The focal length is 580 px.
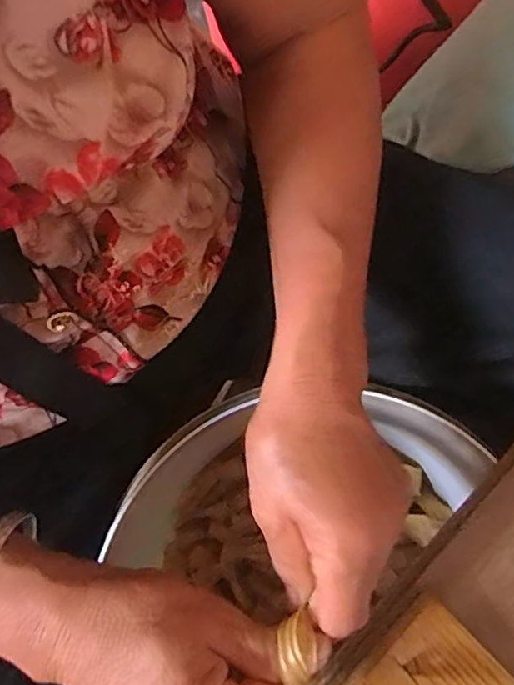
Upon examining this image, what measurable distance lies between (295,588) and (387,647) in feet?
0.287

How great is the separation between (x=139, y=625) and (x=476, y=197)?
0.294 m

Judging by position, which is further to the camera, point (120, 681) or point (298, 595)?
point (298, 595)

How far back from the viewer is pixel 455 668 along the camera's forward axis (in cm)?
32.1

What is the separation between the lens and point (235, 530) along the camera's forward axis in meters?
0.550

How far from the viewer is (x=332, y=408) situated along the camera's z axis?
0.889 feet

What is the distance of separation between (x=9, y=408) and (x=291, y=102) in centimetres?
21.4

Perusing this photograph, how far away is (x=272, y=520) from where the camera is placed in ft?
0.893

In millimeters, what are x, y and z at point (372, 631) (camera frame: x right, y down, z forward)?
(69, 171, 343)

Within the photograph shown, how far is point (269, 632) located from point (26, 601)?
109 mm

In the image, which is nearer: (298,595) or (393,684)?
(298,595)

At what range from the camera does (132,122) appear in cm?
23.9

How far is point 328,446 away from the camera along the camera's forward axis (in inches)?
10.41

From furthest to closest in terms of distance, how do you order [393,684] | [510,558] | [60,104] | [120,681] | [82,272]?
[510,558]
[393,684]
[82,272]
[120,681]
[60,104]

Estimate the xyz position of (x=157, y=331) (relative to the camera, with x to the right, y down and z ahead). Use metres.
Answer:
(-0.055, -0.006, 0.323)

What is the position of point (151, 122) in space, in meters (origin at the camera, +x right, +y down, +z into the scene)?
(-0.043, -0.091, 0.243)

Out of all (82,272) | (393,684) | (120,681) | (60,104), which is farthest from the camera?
(393,684)

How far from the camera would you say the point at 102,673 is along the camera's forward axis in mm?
251

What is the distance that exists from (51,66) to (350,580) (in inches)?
9.15

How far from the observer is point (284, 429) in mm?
266

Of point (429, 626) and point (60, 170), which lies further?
point (429, 626)

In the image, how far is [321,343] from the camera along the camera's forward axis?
0.278 m

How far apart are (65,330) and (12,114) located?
0.344ft
